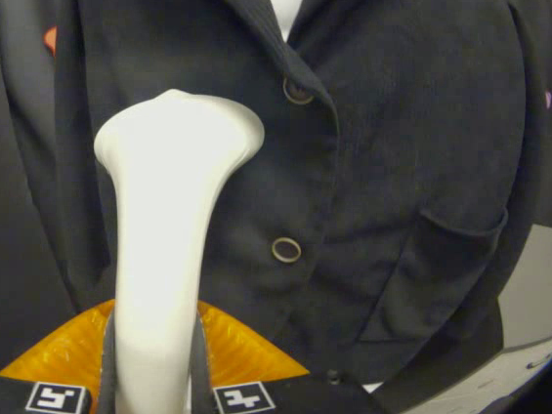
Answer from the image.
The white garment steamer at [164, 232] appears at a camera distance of 5 inches.
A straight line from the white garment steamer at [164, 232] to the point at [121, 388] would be 3 inches long.
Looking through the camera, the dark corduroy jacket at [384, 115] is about 7 inches away.
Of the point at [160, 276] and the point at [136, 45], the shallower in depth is the point at [160, 276].
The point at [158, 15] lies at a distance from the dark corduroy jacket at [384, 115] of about 7 inches.
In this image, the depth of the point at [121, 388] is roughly 3 inches.
